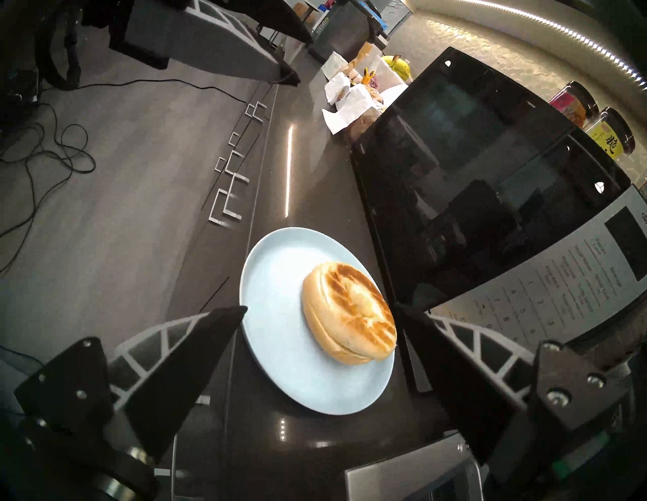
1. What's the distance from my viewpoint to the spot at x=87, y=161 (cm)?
100
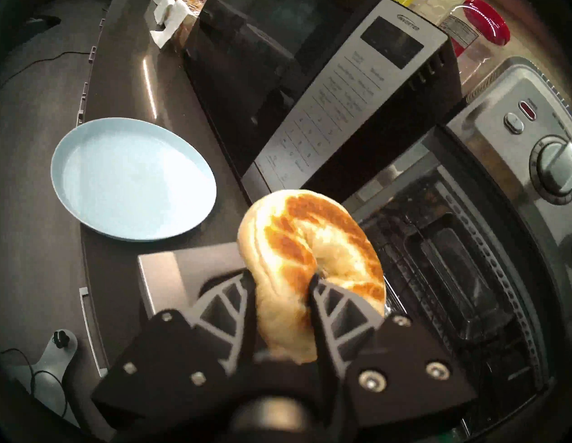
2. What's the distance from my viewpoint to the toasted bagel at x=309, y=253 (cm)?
11
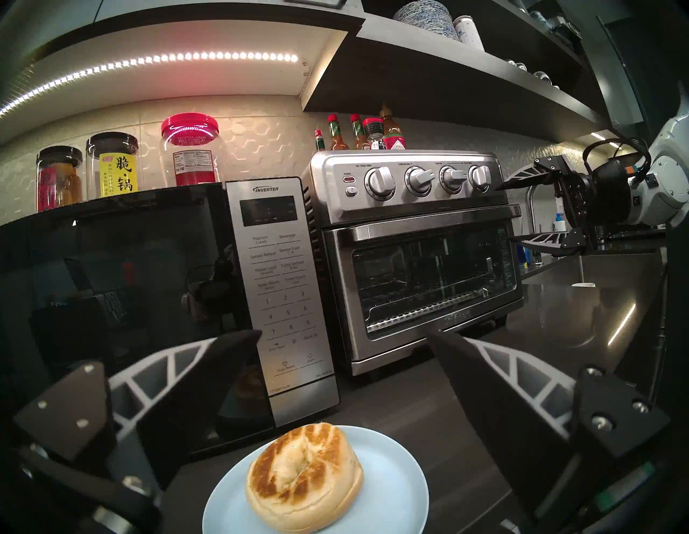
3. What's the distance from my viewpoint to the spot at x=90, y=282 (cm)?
22
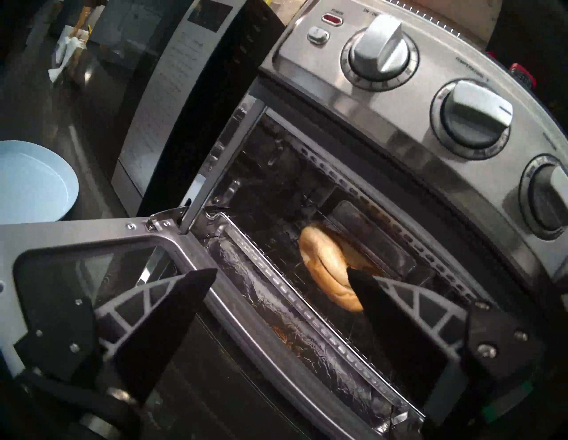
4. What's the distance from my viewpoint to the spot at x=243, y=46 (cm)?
19
